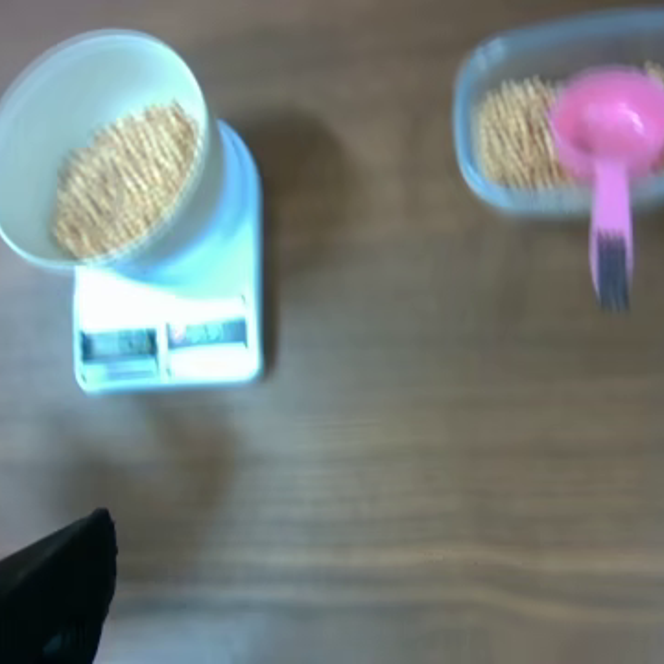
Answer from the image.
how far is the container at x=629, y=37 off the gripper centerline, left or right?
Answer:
Approximately 13.9 cm to the right.
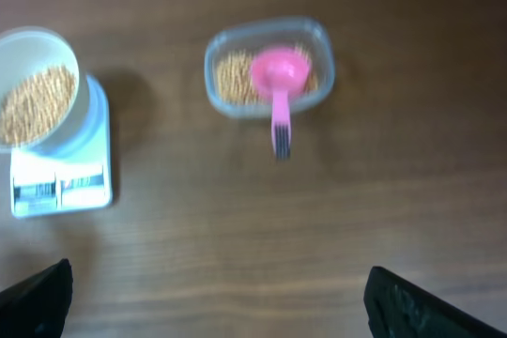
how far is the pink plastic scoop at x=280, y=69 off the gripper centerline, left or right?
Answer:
Approximately 8.0 cm to the right.
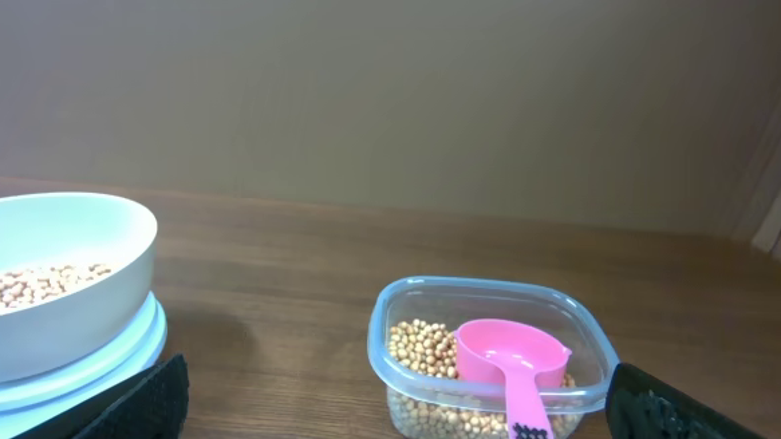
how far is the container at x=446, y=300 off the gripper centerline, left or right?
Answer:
Approximately 3.7 cm to the right.
